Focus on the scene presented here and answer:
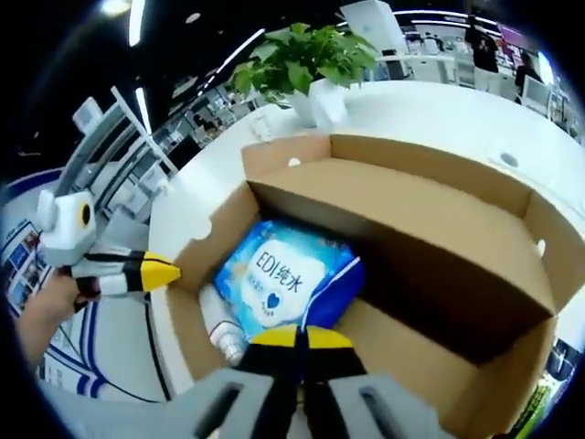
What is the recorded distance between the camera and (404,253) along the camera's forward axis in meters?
0.10

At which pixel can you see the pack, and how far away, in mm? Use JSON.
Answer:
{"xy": [279, 279], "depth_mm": 160}

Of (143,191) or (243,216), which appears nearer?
(243,216)

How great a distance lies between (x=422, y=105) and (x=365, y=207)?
490 mm

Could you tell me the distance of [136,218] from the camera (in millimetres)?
1498

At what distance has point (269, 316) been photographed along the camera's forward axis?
148 millimetres

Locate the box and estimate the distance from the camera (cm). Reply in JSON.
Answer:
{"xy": [411, 229], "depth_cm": 9.1}

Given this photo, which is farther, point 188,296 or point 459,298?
point 188,296

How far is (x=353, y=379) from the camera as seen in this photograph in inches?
2.20

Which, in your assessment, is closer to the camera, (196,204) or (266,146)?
(266,146)

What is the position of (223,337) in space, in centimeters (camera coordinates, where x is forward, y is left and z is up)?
(14.7, 7.0, -9.2)

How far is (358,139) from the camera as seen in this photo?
0.24 meters

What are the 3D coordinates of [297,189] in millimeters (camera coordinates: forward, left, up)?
(155, 3, 37)

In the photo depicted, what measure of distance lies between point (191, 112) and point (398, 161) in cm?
641.1

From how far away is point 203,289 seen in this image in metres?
0.20

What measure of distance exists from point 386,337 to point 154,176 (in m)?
2.23

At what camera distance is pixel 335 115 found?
0.45 meters

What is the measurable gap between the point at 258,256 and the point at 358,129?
35.3cm

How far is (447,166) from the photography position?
6.29 inches
